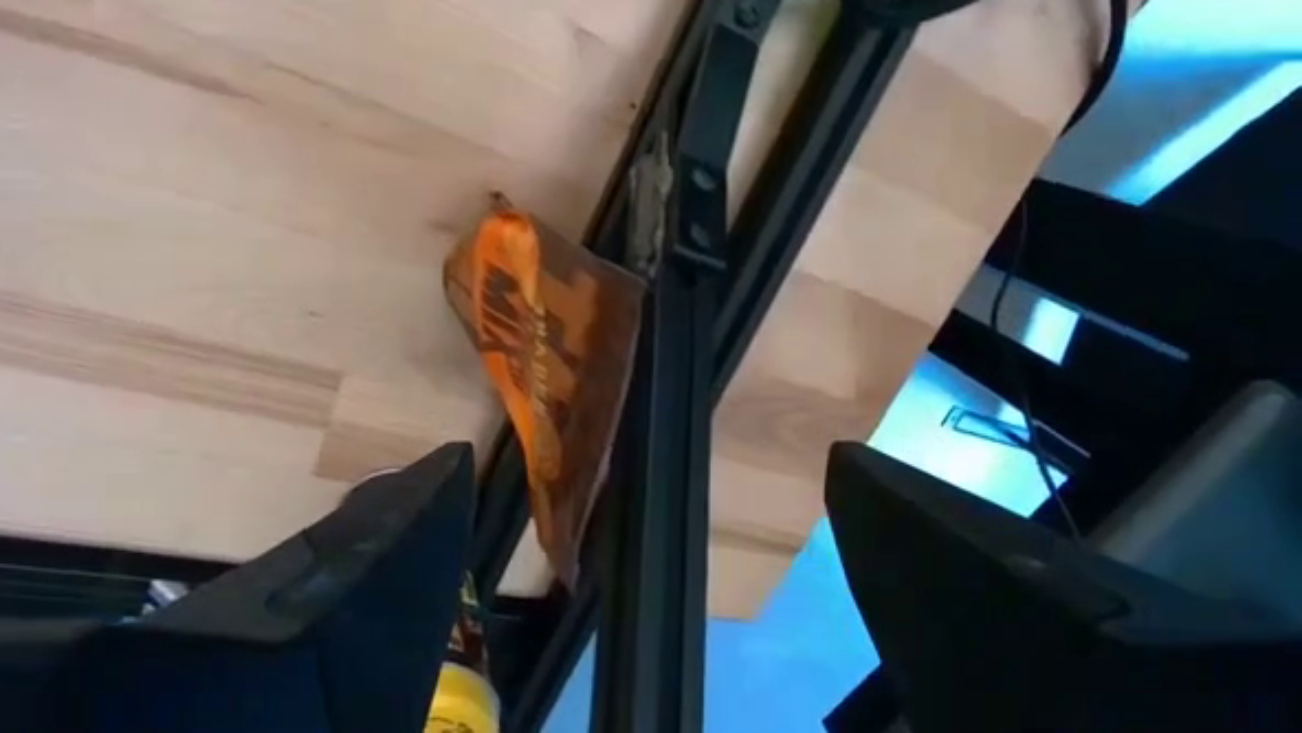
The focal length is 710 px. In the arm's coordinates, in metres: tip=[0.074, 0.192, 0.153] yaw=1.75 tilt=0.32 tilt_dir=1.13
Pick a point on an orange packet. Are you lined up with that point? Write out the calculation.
Orange packet: at (546, 302)
Where the gripper would land: (552, 256)
Error right in the image ≈ -0.003 m
Error up in the image ≈ -0.011 m
Image right, in the arm's axes = (cos(yaw), sin(yaw)) = (cos(1.75), sin(1.75)) = (-0.178, 0.984)
Image up, in the arm's axes = (-sin(yaw), cos(yaw)) = (-0.984, -0.178)
Move = error right * image right + error up * image up = -0.003 * (-0.178, 0.984) + (-0.011) * (-0.984, -0.178) = (0.011, -0.001) m
New position = tip + move = (0.074, 0.192) + (0.011, -0.001) = (0.085, 0.191) m
Length of the move = sqrt(0.011^2 + (-0.001)^2) = 0.011 m
Lined up (within 0.02 m)? 0.011 < 0.02, so yes
